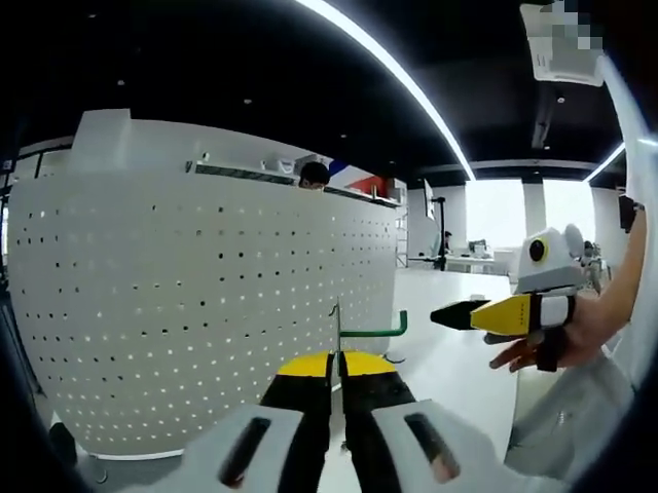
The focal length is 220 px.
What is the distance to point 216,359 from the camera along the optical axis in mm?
214

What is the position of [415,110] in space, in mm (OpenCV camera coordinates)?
(1175, -1977, 2424)

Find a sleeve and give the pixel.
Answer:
[571, 421]

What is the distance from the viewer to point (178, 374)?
0.175 meters

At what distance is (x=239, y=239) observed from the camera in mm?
236

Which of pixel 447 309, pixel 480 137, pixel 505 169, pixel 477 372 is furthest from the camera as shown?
pixel 505 169

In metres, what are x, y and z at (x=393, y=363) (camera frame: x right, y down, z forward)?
(0.151, 0.276, 0.472)

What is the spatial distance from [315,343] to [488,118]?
380.9 cm

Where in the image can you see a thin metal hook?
(338,326)

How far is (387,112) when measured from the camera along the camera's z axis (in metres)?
2.524

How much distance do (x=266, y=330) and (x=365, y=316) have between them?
0.229 meters

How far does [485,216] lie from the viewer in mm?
4332

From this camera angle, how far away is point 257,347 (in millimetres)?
257

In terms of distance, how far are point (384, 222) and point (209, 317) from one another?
383mm

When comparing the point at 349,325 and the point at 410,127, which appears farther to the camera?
the point at 410,127

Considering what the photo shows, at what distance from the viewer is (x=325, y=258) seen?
1.112 ft

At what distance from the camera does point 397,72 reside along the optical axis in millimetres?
1431

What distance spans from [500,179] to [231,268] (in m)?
6.070

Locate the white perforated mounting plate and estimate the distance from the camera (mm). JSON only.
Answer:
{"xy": [195, 298], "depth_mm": 200}

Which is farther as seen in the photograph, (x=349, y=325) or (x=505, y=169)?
(x=505, y=169)
